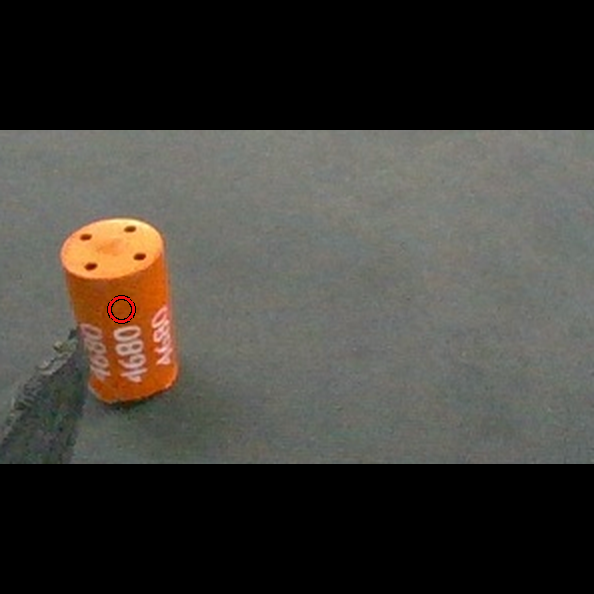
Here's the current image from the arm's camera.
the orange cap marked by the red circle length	8.7 cm
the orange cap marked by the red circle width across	4.3 cm
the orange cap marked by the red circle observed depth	34.8 cm
